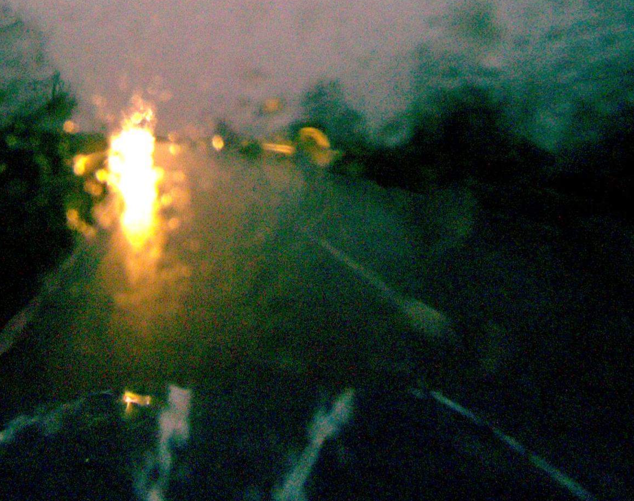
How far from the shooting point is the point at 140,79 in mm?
2738

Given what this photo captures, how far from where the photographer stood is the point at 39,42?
16.6 m

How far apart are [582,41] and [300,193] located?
2271 cm

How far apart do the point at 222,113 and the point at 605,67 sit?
46.8 metres

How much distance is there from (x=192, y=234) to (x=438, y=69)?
19318 millimetres

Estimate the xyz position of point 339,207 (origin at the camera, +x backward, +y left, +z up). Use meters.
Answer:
(-10.56, -0.35, 0.89)

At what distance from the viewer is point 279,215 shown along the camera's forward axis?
32.3 ft

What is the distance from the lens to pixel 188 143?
46.0 metres

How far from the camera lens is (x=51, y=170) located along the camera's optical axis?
2906 cm

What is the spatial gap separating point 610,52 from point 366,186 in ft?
52.8

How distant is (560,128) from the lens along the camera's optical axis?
158 ft

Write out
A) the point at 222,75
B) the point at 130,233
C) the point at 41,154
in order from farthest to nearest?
the point at 41,154, the point at 130,233, the point at 222,75

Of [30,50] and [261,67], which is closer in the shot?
[261,67]

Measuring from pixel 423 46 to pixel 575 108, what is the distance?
1045 inches

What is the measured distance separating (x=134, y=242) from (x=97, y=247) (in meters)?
0.56

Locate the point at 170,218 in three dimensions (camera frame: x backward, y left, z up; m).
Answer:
(-9.29, 2.80, 0.56)

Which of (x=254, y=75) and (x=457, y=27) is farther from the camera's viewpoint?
(x=457, y=27)

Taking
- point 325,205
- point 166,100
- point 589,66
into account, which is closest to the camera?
point 166,100

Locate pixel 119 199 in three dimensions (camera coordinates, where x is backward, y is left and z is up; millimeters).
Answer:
(-12128, 5088, 1198)

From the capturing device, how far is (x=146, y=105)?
2.93 meters

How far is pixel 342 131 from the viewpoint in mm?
37578

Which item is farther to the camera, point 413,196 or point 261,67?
point 413,196

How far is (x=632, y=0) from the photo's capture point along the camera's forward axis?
84.0ft
